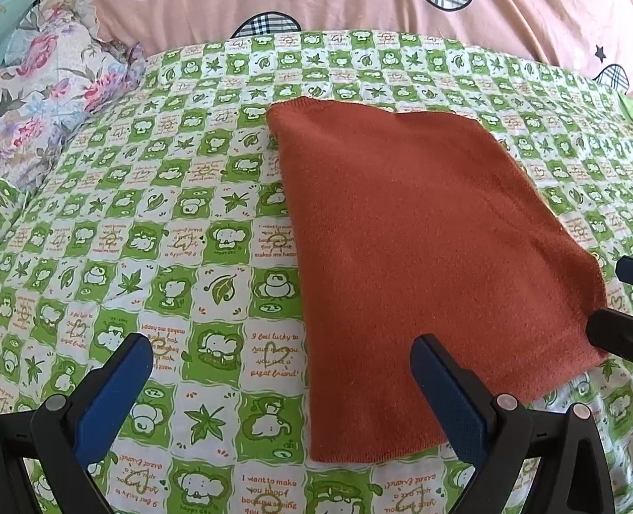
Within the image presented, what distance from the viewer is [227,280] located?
0.227m

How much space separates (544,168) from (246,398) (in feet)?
1.378

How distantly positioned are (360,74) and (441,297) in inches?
14.59

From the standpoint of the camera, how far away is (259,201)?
0.276m

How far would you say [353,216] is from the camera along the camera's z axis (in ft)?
0.658

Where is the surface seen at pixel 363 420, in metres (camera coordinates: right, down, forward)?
(0.026, 0.083, 0.142)

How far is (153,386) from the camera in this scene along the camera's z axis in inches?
6.86

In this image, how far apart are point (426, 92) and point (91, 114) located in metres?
0.537

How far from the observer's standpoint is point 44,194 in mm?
297

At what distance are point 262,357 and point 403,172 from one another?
0.174 meters

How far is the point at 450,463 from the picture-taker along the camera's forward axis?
0.143 meters

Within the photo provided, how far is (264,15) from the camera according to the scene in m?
0.401

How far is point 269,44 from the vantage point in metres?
0.414

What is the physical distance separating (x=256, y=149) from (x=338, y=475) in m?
0.308

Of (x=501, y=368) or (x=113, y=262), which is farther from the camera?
(x=113, y=262)

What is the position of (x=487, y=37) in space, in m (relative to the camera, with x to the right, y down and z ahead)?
(0.329, -0.391, 0.401)

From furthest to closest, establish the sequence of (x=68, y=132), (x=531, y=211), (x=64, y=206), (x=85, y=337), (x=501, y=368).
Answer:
(x=68, y=132) → (x=64, y=206) → (x=531, y=211) → (x=85, y=337) → (x=501, y=368)

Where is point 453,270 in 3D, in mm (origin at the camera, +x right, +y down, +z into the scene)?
(87, 9, 184)

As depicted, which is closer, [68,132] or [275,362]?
[275,362]

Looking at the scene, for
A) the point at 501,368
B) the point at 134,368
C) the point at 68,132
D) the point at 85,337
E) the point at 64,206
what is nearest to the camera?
the point at 134,368

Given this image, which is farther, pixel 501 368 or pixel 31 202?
pixel 31 202

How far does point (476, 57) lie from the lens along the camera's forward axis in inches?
15.85

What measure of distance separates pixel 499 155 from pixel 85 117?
59.0 centimetres
